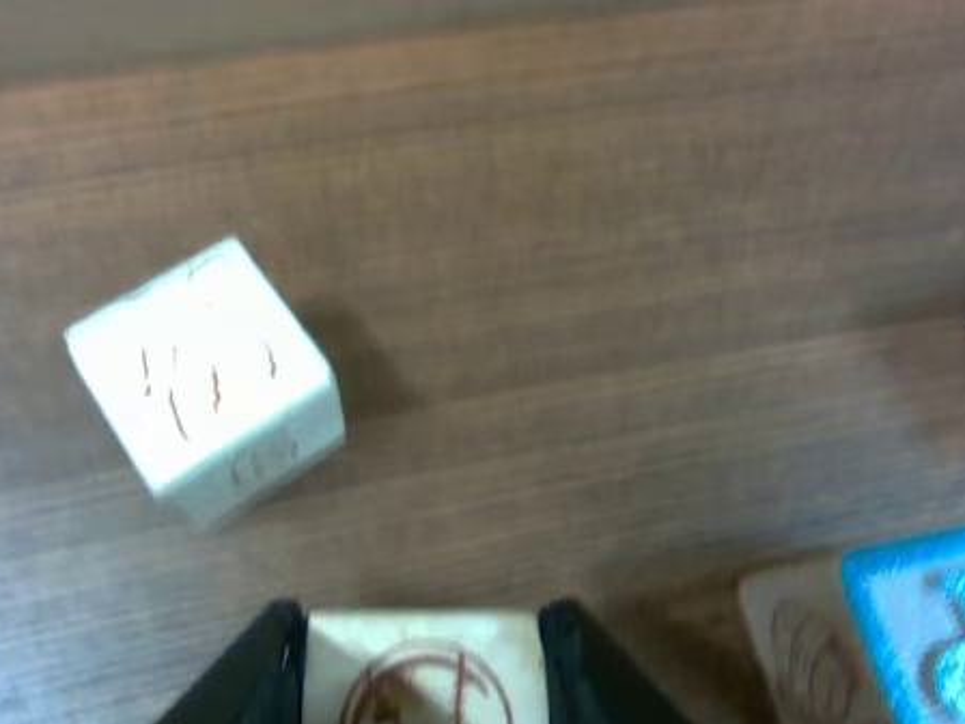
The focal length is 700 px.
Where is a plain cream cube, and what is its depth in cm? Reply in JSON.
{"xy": [205, 386], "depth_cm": 10.5}
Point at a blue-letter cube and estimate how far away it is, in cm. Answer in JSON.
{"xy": [946, 645], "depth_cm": 9.5}
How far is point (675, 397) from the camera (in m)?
0.14
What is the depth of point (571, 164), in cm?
16.2
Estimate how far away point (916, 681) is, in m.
0.09
